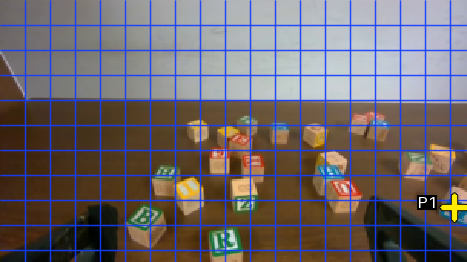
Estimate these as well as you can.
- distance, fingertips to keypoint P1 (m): 0.346
